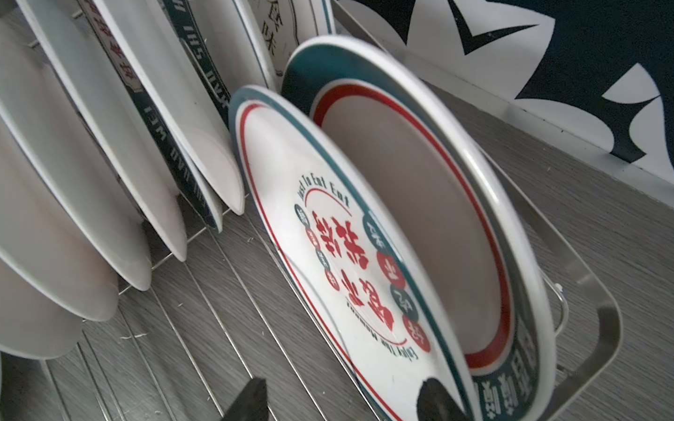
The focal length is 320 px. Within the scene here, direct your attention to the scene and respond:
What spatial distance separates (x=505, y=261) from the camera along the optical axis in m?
0.095

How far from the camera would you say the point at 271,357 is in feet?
0.854

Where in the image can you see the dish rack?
(609, 318)

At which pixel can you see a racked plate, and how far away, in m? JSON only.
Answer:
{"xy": [285, 162], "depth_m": 0.180}

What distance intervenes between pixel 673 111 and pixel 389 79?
10.91 inches

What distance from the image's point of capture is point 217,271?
28.2 centimetres

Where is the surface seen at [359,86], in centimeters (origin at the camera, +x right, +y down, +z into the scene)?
(0.9, -4.7, 12.8)

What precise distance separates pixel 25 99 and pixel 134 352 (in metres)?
0.210

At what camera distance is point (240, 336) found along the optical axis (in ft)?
0.875

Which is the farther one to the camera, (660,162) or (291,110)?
(660,162)

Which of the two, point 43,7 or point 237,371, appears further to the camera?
point 237,371

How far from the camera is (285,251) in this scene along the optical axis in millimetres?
258

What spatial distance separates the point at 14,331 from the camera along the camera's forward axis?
0.163 metres

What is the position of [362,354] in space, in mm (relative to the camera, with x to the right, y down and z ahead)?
(18, 96, 223)

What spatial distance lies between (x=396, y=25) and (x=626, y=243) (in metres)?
0.281

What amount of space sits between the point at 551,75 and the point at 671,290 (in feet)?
0.623

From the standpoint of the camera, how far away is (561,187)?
0.889ft

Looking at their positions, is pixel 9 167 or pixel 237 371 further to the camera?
pixel 237 371

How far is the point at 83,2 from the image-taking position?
0.146 metres
